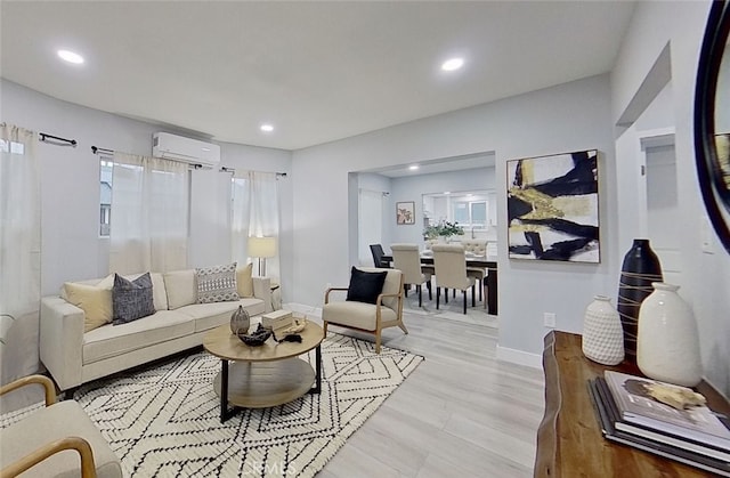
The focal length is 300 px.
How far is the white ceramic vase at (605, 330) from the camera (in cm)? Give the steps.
Edges: (599, 295), (604, 365)
Real size ≈ 26.4 cm
Size in pixels = sqrt((604 - 599)^2 + (365 - 295)^2) = 70 px
Distance from the camera = focal length * real size / size in pixels = 300 * 26.4 / 70 = 113.1 cm
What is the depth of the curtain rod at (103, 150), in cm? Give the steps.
Edges: (90, 148), (113, 152)
Real size ≈ 24.7 cm
Size in pixels = sqrt((113 - 90)^2 + (152 - 148)^2) = 23 px
Distance from the camera = focal length * real size / size in pixels = 300 * 24.7 / 23 = 322.2 cm
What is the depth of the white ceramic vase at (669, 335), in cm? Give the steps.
Edges: (669, 283), (669, 383)
Real size ≈ 30.2 cm
Size in pixels = 383 - 283 = 100 px
Distance from the camera = focal length * real size / size in pixels = 300 * 30.2 / 100 = 90.6 cm
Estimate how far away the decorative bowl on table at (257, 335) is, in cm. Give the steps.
Edges: (243, 343), (271, 329)
Real size ≈ 22.4 cm
Size in pixels = sqrt((271 - 243)^2 + (343 - 329)^2) = 31 px
Distance from the camera = focal length * real size / size in pixels = 300 * 22.4 / 31 = 216.8 cm
